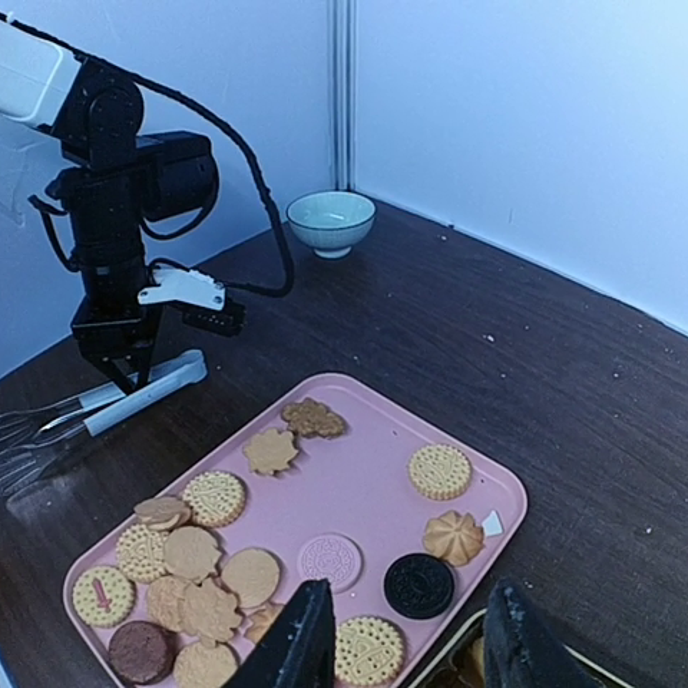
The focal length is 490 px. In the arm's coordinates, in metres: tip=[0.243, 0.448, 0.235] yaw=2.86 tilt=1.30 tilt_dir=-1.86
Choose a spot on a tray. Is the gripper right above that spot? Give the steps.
Tray: pixel (366, 445)
Spot straight below the gripper: below the image
Error right in the image: about -0.028 m
Error up in the image: about 0.212 m
Image right, in the arm's axes = (cos(yaw), sin(yaw)) = (cos(2.86), sin(2.86)) = (-0.961, 0.278)
Image up, in the arm's axes = (-sin(yaw), cos(yaw)) = (-0.278, -0.961)
Move = error right * image right + error up * image up = -0.028 * (-0.961, 0.278) + 0.212 * (-0.278, -0.961) = (-0.032, -0.212) m
Target = tip + move = (0.243, 0.448) + (-0.032, -0.212) = (0.211, 0.236) m
Distance to move = sqrt((-0.032)^2 + (-0.212)^2) = 0.214 m
Lined up (within 0.02 m)? 0.214 >= 0.02, so no
